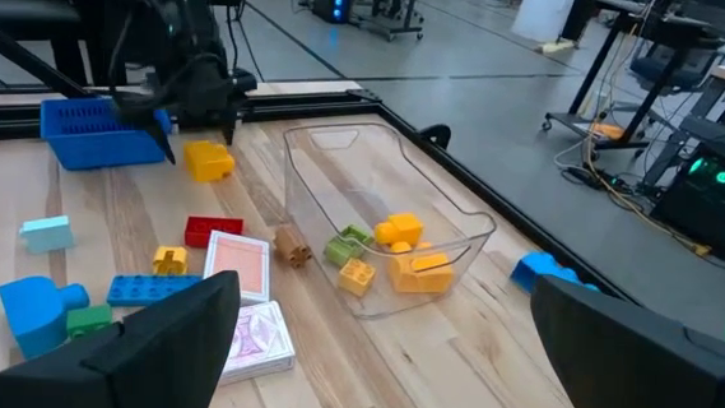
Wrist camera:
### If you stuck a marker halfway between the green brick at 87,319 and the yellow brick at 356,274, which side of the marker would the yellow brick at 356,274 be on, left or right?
Right

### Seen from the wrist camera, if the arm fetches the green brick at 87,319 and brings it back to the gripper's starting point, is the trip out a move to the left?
Yes

